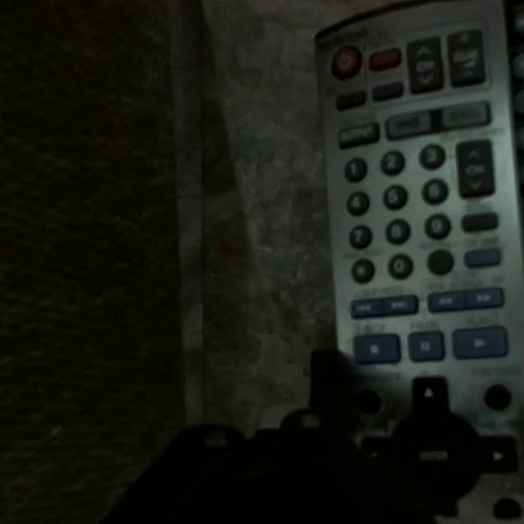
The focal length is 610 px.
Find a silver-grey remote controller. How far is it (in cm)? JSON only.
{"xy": [432, 303], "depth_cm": 15.4}
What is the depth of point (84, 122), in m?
0.139
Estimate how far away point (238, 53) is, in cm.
18.9
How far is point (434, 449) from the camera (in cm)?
15.2
